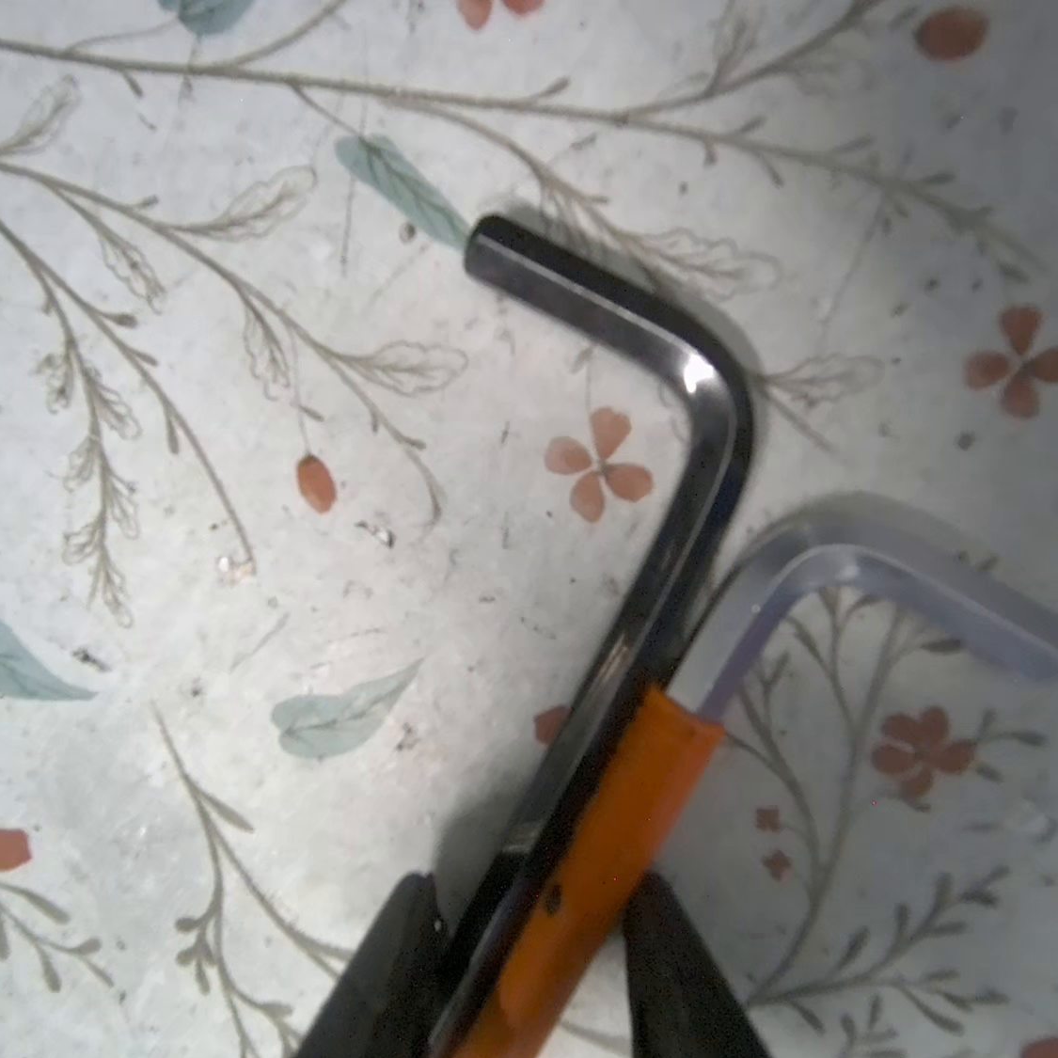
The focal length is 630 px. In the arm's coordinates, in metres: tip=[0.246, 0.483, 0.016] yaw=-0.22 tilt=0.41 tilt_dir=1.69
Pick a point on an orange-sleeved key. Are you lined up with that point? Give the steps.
Orange-sleeved key: pixel (605, 840)
Spot straight below the gripper: (530, 911)
Gap right in the image ≈ 0.011 m
Gap up in the image ≈ 0.014 m
Image right, in the arm's axes = (cos(yaw), sin(yaw)) = (cos(-0.22), sin(-0.22)) = (0.976, -0.218)
Image up, in the arm's axes = (-sin(yaw), cos(yaw)) = (0.218, 0.976)
Move = gap right × image right + gap up × image up = 0.011 × (0.976, -0.218) + 0.014 × (0.218, 0.976) = (0.014, 0.011) m
Target = tip + move = (0.246, 0.483) + (0.014, 0.011) = (0.260, 0.494) m
Length of the move = √(0.014² + 0.011²) = 0.018 m
Lined up (within 0.02 m)? 0.018 < 0.02, so yes
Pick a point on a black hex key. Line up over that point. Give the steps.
Black hex key: pixel (702, 440)
Spot straight below the gripper: (530, 911)
Gap right in the image ≈ 0.023 m
Gap up in the image ≈ 0.065 m
Image right, in the arm's axes = (cos(yaw), sin(yaw)) = (cos(-0.22), sin(-0.22)) = (0.976, -0.218)
Image up, in the arm's axes = (-sin(yaw), cos(yaw)) = (0.218, 0.976)
Move = gap right × image right + gap up × image up = 0.023 × (0.976, -0.218) + 0.065 × (0.218, 0.976) = (0.037, 0.058) m
Target = tip + move = (0.246, 0.483) + (0.037, 0.058) = (0.283, 0.541) m
Length of the move = √(0.037² + 0.058²) = 0.069 m
Lined up already (within 0.02 m)? 0.069 ≥ 0.02, so no
